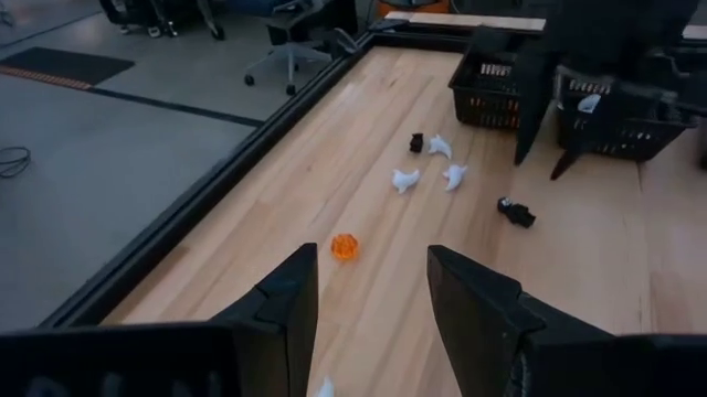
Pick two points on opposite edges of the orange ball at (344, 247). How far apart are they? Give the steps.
Actual span ~ 2.4 cm
Edges: (330, 247), (358, 247)
Span in the image = 358 - 330 = 28 px
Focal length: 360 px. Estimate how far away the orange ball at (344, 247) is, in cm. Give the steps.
Depth = focal length * actual span / span in the image = 360 * 2.4 / 28 = 30.9 cm
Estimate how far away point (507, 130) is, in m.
0.42
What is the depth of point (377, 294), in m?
0.28
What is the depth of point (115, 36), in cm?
358.9
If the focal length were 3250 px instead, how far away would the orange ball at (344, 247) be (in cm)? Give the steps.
Depth = focal length * actual span / span in the image = 3250 * 2.4 / 28 = 278.6 cm
